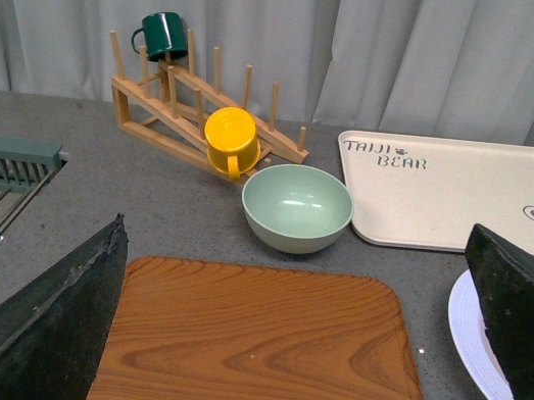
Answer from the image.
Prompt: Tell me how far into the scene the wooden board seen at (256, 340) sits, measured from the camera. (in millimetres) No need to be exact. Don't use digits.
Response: Three hundred eighty-three millimetres.

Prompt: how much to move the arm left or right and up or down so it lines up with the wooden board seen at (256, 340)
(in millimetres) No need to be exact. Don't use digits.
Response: Left: nine millimetres, down: two hundred seventy-one millimetres.

